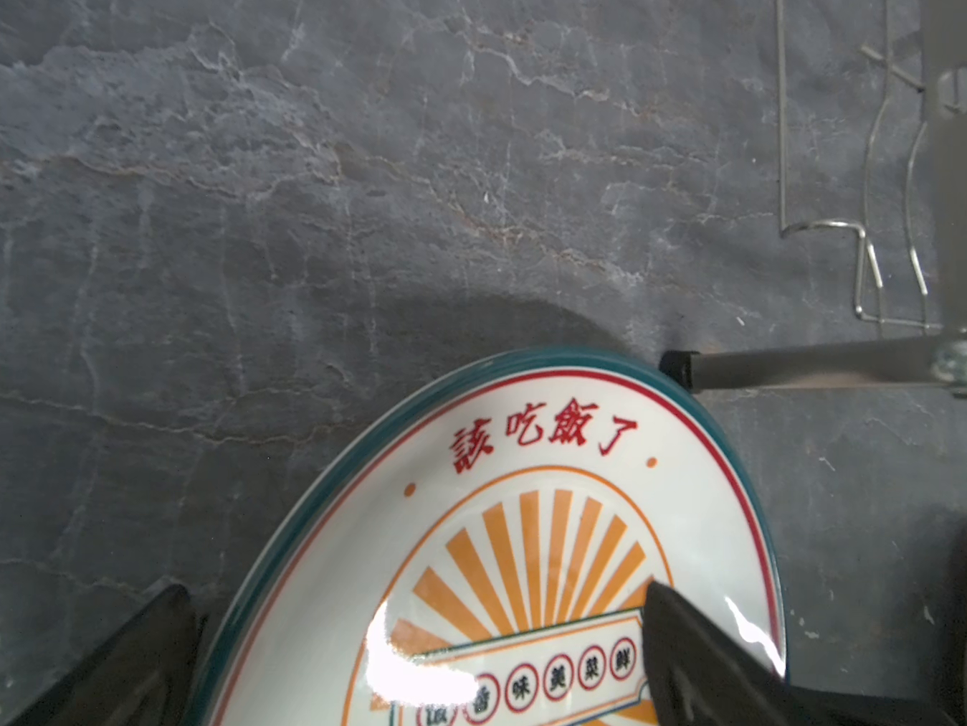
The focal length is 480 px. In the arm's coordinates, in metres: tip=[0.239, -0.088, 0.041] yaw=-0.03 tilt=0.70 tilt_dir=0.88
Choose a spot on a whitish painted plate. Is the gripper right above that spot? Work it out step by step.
Whitish painted plate: pixel (433, 621)
Where the gripper would land: (376, 569)
Gap right in the picture ~ 0.018 m
Gap up in the picture ~ -0.016 m
Picture right, in the arm's axes = (cos(yaw), sin(yaw)) = (cos(-0.03), sin(-0.03)) = (1.000, -0.030)
Picture up, in the arm's axes = (-sin(yaw), cos(yaw)) = (0.030, 1.000)
Move = gap right * picture right + gap up * picture up = 0.018 * (1.000, -0.030) + (-0.016) * (0.030, 1.000) = (0.018, -0.017) m
New position = tip + move = (0.239, -0.088) + (0.018, -0.017) = (0.257, -0.105) m
Distance to move = sqrt(0.018**2 + (-0.017)**2) = 0.025 m
Lined up (within 0.02 m)? 0.025 >= 0.02, so no
